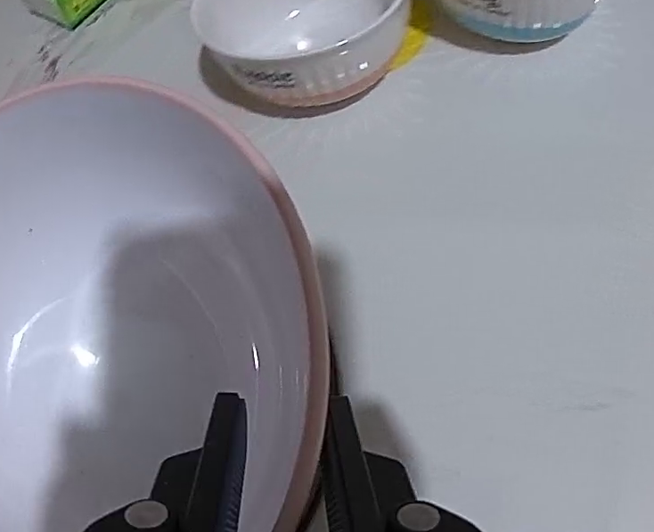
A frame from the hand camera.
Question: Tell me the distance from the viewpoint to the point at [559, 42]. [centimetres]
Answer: 28 cm.

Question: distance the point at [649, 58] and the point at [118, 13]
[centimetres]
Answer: 38 cm.

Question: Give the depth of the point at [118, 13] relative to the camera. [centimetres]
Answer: 38 cm.

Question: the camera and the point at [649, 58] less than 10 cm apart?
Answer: No.

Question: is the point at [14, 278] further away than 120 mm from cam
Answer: Yes.

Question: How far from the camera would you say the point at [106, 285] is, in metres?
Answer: 0.17 m.

